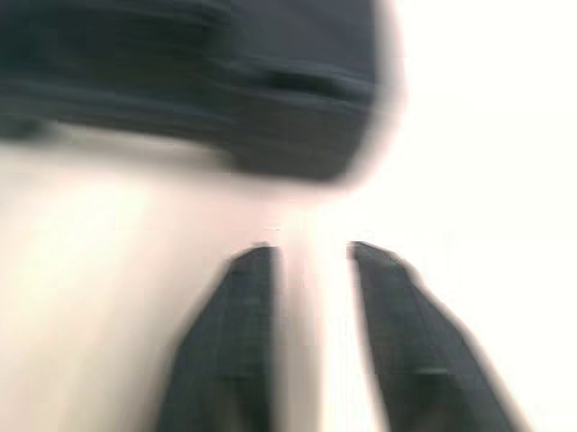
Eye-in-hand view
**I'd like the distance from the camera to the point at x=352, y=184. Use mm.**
156 millimeters.

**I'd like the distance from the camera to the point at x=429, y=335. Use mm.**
64 millimeters.

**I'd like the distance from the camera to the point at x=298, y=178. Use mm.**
153 millimeters.

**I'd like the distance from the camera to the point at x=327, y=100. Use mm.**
125 millimeters.

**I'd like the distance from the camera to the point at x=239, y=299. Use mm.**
70 millimeters.

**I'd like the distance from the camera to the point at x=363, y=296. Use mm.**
80 millimeters.

